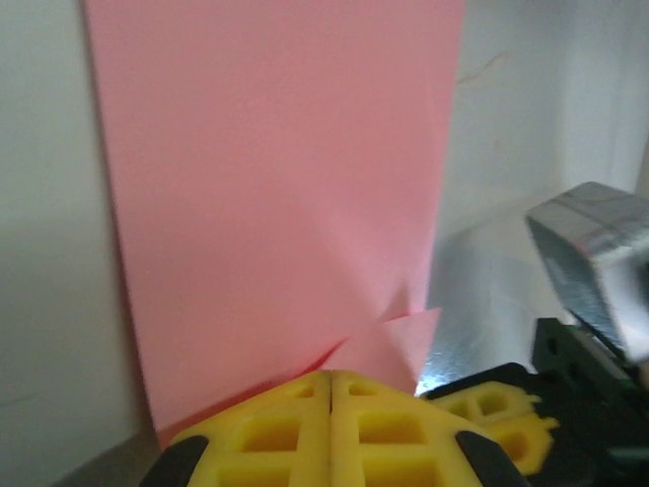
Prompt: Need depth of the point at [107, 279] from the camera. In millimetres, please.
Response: The camera is 67 mm from the point at [107, 279].

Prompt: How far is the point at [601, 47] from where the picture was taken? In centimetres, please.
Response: That's 25.1 cm.

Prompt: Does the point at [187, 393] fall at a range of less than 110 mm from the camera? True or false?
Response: True

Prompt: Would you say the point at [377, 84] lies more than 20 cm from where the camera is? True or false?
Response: False

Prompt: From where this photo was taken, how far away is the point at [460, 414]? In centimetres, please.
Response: The camera is 14.5 cm from the point at [460, 414].

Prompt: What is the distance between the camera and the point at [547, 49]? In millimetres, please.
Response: 186 mm.

